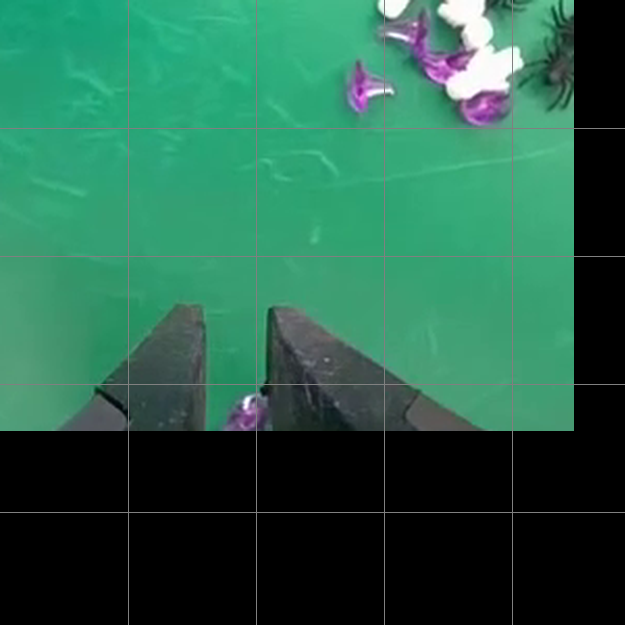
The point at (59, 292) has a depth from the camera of 28.0 centimetres.
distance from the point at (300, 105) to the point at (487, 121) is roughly 8.6 centimetres
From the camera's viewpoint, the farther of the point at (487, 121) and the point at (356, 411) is the point at (487, 121).
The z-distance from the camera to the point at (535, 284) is 31.8 centimetres.
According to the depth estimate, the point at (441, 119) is 32.3 centimetres from the camera.
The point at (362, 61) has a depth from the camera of 32.1 centimetres.
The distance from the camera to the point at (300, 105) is 31.2 centimetres.
